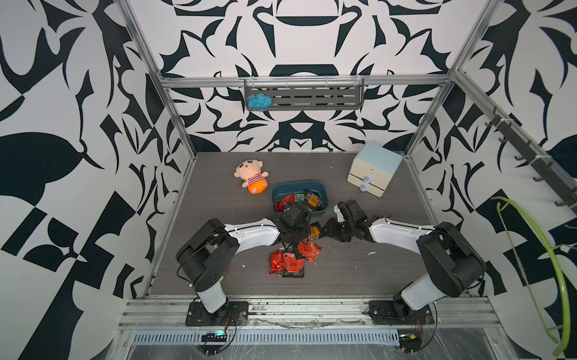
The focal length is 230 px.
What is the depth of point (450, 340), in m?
0.71
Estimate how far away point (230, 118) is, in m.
1.10
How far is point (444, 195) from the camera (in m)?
1.00
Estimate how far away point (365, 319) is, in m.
0.74
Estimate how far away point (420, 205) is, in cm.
103.4
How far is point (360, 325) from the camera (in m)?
0.73
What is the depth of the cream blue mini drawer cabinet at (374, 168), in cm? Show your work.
Opposite edges: (362, 188), (385, 147)
Real size ~ 20.6 cm
Apparent size = sqrt((385 - 362)**2 + (188 - 147)**2) = 47 px
Depth = focal length * real size / apparent size = 230 * 20.6 / 47 = 100.8 cm
